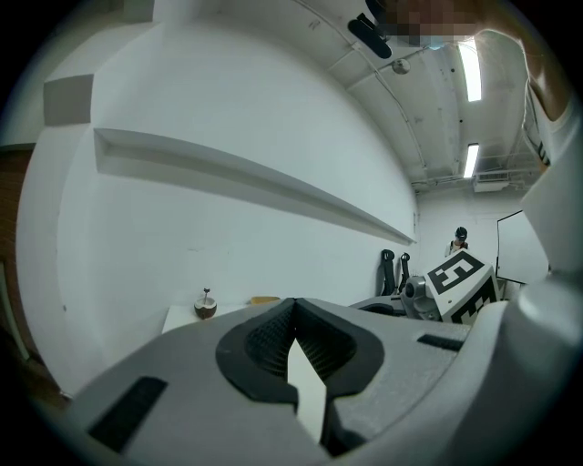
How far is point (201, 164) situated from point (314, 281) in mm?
1059

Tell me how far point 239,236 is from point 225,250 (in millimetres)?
105

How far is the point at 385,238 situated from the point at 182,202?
2348mm

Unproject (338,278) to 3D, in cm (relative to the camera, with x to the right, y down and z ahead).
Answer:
(40.9, 42.6, 118.1)

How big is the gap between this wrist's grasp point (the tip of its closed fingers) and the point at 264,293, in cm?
76.9

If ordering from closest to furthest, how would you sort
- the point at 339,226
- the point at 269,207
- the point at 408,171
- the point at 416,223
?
the point at 269,207 < the point at 339,226 < the point at 408,171 < the point at 416,223

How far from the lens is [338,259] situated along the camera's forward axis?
1176mm

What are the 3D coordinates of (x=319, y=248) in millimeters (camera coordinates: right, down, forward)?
(199, 129, 1041)

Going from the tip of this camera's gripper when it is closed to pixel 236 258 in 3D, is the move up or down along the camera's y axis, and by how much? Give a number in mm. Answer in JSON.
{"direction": "down", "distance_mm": 90}

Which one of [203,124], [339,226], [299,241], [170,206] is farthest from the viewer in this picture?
[339,226]

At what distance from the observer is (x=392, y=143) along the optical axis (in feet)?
6.50

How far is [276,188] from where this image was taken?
2.765 feet

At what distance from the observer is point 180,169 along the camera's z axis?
53.7 cm

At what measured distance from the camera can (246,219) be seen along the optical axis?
28.93 inches

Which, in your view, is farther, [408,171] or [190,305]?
[408,171]

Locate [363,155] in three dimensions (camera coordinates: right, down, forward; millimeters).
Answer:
(749, -810, 1263)

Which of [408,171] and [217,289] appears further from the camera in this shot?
[408,171]

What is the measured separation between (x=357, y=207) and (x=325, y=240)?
0.41 m

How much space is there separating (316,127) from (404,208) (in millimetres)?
2404

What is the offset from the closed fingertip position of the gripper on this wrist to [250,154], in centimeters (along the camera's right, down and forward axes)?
(-21.3, -41.9, 47.8)

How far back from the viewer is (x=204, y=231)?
61.2 centimetres

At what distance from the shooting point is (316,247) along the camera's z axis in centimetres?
102.7

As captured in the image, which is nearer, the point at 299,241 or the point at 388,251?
the point at 299,241

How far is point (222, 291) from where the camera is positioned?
0.65m

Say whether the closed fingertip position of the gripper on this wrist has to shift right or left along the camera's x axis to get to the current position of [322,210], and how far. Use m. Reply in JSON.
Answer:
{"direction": "right", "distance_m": 0.218}

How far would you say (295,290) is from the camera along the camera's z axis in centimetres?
91.3

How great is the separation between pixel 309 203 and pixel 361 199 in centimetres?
52.4
